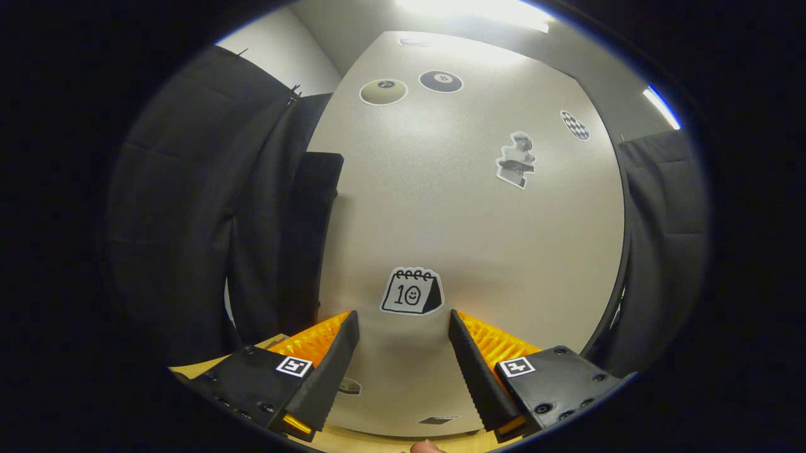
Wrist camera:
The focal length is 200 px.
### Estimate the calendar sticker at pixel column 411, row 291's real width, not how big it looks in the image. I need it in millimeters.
44mm

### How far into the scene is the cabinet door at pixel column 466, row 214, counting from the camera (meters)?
Looks like 0.149m.

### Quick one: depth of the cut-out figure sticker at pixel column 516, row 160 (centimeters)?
Somewhere near 15.2cm.

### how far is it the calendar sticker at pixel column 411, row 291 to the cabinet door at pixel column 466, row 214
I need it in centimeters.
Around 7.9cm.

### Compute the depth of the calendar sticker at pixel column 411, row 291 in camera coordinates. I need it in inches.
Estimated at 5.7in.

